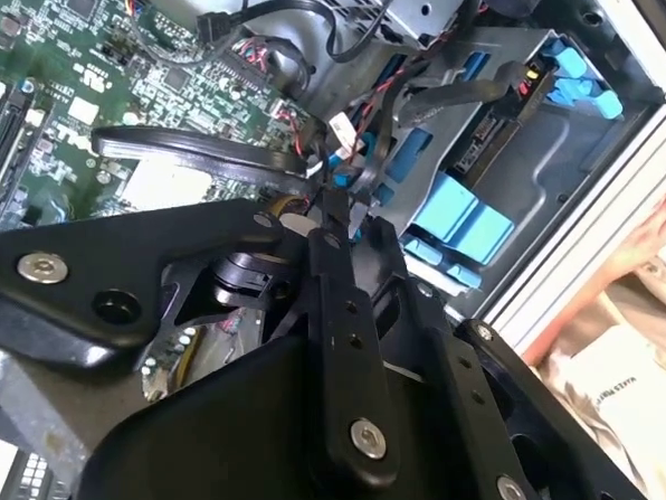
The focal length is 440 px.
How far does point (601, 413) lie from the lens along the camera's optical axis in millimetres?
577

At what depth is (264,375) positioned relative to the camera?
0.076 m

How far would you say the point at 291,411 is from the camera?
71 millimetres

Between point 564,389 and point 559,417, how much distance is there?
23.21 inches

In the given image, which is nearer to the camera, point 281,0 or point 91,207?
point 281,0

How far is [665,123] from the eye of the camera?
20.3cm

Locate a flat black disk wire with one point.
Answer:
(202,147)

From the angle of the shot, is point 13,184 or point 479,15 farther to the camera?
point 13,184

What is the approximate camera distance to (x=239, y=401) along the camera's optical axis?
0.069 metres

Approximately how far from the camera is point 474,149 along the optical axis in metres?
0.201

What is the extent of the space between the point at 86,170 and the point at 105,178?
0.012 meters

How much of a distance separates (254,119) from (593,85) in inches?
7.70

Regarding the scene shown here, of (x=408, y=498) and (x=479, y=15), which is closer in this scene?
(x=408, y=498)

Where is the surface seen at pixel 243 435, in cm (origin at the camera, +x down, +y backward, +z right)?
(2.7, -6.4, -1.3)

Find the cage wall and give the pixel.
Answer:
(559, 169)

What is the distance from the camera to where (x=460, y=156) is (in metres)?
0.202

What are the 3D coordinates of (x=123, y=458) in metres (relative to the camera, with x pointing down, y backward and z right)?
(0.025, -0.054, -0.025)

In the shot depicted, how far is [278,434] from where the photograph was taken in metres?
0.067

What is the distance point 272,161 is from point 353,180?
70 millimetres
